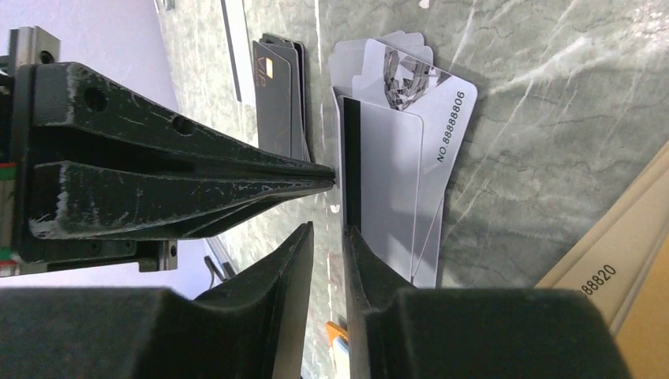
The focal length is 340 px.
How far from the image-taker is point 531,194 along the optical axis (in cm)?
9.7

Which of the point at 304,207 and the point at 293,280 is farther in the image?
the point at 304,207

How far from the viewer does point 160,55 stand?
1.897 feet

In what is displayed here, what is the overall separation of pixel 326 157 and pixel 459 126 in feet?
0.32

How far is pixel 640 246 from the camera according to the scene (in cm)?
7.7

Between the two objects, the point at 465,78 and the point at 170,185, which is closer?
the point at 465,78

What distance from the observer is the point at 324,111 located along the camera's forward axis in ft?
0.60

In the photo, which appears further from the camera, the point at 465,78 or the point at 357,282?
the point at 465,78

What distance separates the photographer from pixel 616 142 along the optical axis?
0.08m

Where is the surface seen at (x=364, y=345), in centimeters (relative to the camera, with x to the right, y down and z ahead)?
(0.4, 2.3, 5.0)

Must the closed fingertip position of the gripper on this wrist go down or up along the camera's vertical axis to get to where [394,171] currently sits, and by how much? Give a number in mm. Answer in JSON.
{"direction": "up", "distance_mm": 25}

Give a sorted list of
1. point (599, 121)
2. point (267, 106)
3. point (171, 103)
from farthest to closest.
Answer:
1. point (171, 103)
2. point (267, 106)
3. point (599, 121)

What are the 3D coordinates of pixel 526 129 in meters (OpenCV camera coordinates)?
(0.051, -0.016, 0.093)

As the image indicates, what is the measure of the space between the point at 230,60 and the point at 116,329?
290 mm

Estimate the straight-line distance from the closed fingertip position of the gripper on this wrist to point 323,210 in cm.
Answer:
6.6

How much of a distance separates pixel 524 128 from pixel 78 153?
5.50 inches

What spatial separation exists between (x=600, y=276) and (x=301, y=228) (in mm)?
94

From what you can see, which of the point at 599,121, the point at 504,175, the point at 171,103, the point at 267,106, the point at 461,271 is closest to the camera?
the point at 599,121

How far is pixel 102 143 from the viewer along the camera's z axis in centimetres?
11.6

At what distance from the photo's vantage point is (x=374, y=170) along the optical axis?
0.15 meters

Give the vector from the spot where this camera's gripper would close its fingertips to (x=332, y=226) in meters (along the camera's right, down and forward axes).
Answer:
(0.001, 0.005, 0.061)

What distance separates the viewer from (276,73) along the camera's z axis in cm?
20.3

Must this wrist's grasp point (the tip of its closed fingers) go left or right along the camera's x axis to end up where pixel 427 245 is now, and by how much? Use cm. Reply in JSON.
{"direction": "right", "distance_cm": 4.0}

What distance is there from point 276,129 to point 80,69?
12.7 centimetres

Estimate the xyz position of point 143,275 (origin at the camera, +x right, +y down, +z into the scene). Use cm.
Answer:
(-41.9, 18.7, 72.3)

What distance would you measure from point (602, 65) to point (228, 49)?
10.69 inches

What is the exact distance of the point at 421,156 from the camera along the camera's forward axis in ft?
0.41
